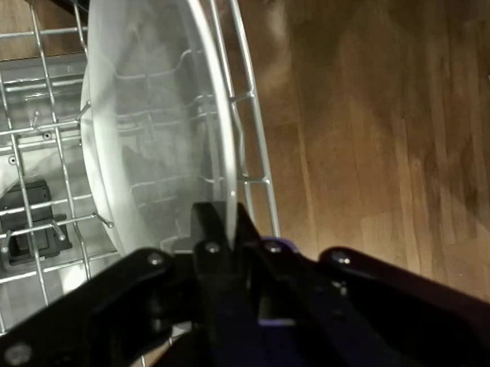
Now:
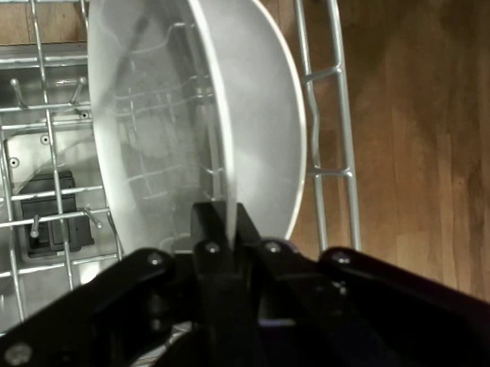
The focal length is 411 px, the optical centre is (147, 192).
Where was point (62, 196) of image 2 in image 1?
[31, 211]
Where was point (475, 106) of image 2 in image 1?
[426, 91]
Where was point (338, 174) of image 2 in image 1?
[259, 181]
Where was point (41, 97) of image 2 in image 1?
[6, 124]
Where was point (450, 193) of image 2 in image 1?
[408, 174]
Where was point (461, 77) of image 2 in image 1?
[411, 65]
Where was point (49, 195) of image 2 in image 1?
[19, 211]
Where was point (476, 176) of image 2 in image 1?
[431, 157]
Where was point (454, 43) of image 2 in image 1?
[403, 33]
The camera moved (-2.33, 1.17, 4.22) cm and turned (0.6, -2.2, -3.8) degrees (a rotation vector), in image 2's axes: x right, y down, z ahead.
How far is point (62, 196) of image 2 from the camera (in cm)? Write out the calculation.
Match in image 1: (31, 211)
Lens distortion: small
With the camera's turn undone = (31, 211) rotated by (-0.6, 2.2, 3.8) degrees = (47, 208)
Disparity in x = 47 − 62 = -15 px
Pixels from centre = 47 − 147 = -100 px
Depth = (focal length × move right − pixels from centre × move ahead) ÷ disparity = (411 × (-2.33) − (-100) × 4.22) ÷ (-15) = (-957.63 − (-422)) ÷ (-15) = -535.63 ÷ (-15) = 35.7 cm
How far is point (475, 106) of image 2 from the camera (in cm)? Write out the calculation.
Match in image 1: (426, 91)
Lens distortion: small
With the camera's turn undone = (426, 91) rotated by (-0.6, 2.2, 3.8) degrees = (455, 113)
Disparity in x = 455 − 475 = -20 px
Pixels from centre = 455 − 147 = 308 px
Depth = (focal length × move right − pixels from centre × move ahead) ÷ disparity = (411 × (-2.33) − 308 × 4.22) ÷ (-20) = (-957.63 − 1299.76) ÷ (-20) = -2257.39 ÷ (-20) = 112.9 cm
